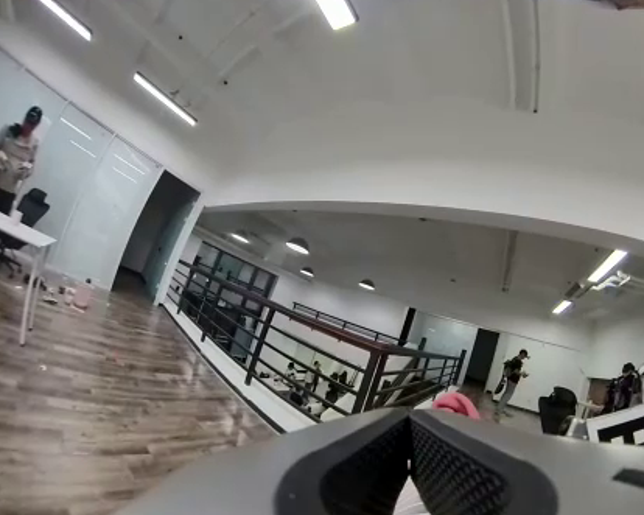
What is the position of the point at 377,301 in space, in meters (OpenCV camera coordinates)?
(1.635, 1.314, 6.899)

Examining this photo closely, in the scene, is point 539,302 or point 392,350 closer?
point 392,350

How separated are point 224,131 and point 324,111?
239.2 cm

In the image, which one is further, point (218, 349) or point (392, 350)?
point (218, 349)

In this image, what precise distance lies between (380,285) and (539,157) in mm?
5882

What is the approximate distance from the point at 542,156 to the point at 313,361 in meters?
8.04

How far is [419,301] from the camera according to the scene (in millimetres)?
6034

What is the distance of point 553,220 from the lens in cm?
104.0

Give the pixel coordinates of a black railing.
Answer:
(273, 338)

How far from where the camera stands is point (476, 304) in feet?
16.61

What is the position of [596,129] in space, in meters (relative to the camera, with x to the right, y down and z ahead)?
(2.113, -1.240, 0.973)

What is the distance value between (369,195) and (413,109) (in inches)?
46.74

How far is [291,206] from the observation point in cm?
303.2

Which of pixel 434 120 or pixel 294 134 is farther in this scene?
pixel 294 134

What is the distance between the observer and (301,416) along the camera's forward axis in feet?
6.10

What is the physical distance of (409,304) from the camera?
6103mm

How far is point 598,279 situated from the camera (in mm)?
1845

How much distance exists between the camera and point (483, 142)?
1.64 m
